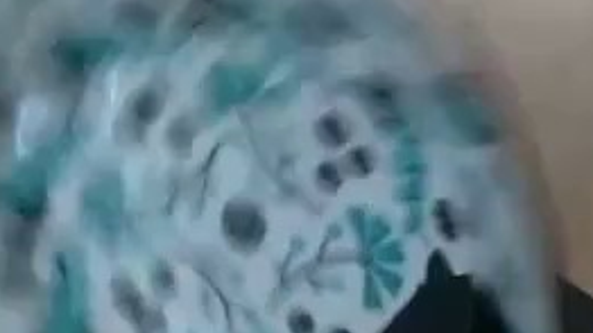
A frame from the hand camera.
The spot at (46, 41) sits 13.9 centimetres from the camera.
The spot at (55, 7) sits 13.5 centimetres from the camera.
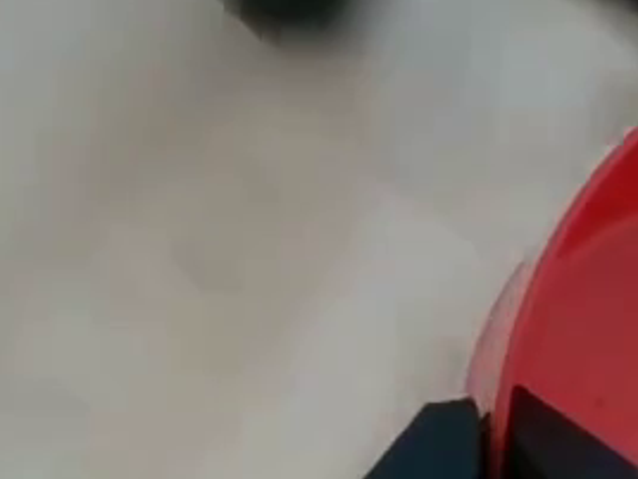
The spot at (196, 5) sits 39.8 centimetres from the camera.
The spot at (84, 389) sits 28.7 centimetres from the camera.
